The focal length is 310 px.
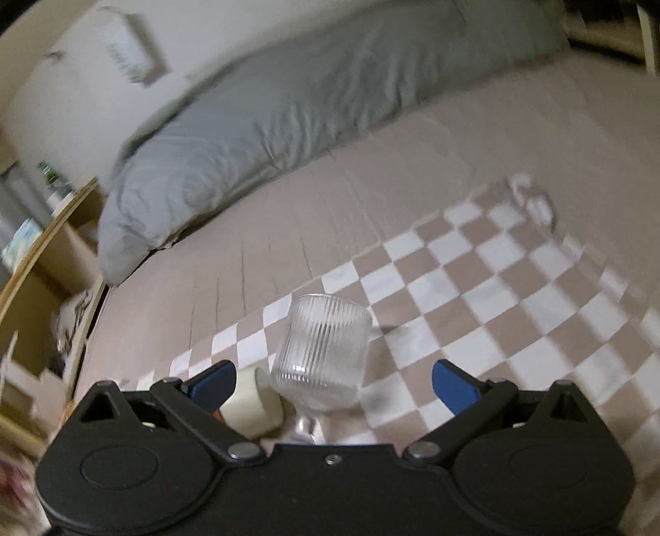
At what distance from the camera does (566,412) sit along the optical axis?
0.219 feet

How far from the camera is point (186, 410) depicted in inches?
2.73

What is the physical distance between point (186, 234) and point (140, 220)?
158 millimetres

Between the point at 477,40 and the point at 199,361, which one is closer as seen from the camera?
the point at 199,361

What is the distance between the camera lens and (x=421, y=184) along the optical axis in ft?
1.735

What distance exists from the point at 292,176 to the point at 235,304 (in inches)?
16.42

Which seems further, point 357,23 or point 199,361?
point 357,23

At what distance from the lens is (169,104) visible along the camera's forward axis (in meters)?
0.852

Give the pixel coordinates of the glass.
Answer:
[322,355]

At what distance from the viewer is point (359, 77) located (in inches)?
29.59

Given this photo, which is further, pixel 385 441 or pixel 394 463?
pixel 385 441

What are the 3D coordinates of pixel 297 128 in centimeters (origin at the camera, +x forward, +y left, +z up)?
(76.0, 10.9, 43.3)

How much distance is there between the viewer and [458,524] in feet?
0.117

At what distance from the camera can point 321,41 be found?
2.595ft

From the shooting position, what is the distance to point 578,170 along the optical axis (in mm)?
382

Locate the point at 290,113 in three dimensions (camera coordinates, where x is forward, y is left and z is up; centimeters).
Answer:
(75.0, 12.9, 47.9)

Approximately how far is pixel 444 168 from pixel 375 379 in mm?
451

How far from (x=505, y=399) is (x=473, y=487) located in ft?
0.133
